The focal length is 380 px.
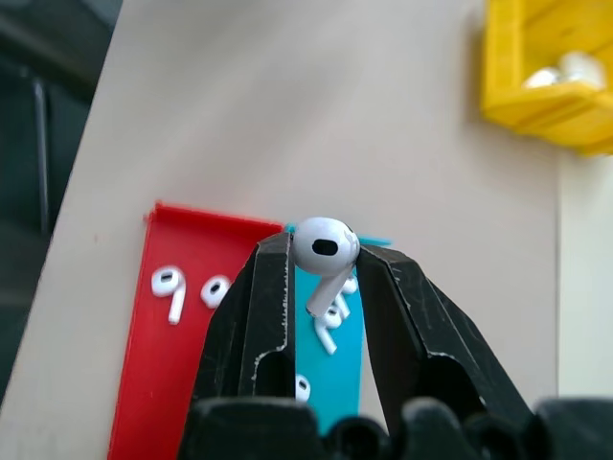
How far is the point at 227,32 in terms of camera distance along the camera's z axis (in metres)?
0.258

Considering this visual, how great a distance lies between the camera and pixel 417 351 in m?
0.061

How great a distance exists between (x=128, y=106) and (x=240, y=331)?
0.686ft

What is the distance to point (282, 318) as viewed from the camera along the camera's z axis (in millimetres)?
63

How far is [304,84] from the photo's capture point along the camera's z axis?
27.3cm

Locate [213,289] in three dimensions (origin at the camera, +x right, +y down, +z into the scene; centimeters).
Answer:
(-5.2, 3.6, 22.1)

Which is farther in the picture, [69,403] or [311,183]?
[311,183]

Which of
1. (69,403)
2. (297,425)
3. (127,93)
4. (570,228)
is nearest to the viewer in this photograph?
(297,425)

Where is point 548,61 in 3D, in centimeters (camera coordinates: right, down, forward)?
(24.1, -16.2, 36.5)

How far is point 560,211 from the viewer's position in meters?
0.345

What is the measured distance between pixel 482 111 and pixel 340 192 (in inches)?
6.36

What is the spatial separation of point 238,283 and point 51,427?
184mm

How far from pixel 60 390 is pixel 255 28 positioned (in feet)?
0.831

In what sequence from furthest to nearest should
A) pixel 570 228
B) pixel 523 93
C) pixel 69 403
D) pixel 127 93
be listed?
pixel 570 228
pixel 523 93
pixel 127 93
pixel 69 403

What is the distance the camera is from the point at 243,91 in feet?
0.835

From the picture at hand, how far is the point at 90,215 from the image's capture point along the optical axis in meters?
0.209

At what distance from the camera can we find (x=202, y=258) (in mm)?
223

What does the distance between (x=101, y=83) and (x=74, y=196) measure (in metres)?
0.071

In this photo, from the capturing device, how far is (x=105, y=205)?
0.697ft

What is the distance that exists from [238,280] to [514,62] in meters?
0.319

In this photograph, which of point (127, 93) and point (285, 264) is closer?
point (285, 264)

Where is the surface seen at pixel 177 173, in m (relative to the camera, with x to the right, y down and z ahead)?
(-0.075, -0.033, 0.230)

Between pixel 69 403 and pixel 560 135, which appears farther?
pixel 560 135
